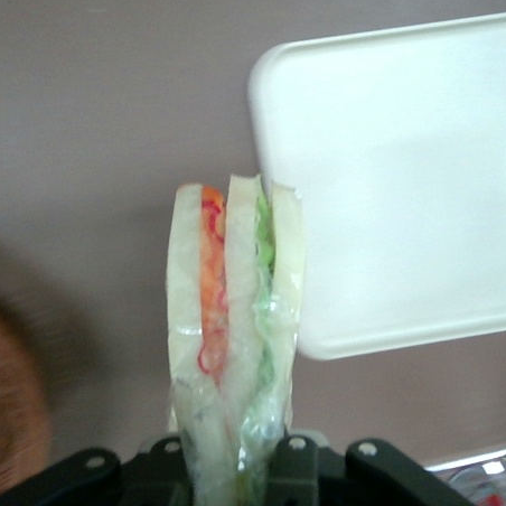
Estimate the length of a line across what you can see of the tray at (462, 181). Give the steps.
Actual span: about 27.6 cm
Edge pixels: (447, 21), (491, 333)
Span in pixels = sqrt((491 - 447)^2 + (333 - 21)^2) = 315 px
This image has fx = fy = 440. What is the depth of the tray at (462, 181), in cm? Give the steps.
Depth = focal length * actual span / span in pixels = 440 * 27.6 / 315 = 38.6 cm
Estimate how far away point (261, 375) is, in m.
0.121
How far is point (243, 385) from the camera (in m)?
0.119
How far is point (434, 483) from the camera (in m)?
0.099
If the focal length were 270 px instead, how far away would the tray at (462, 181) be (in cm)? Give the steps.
Depth = focal length * actual span / span in pixels = 270 * 27.6 / 315 = 23.7 cm
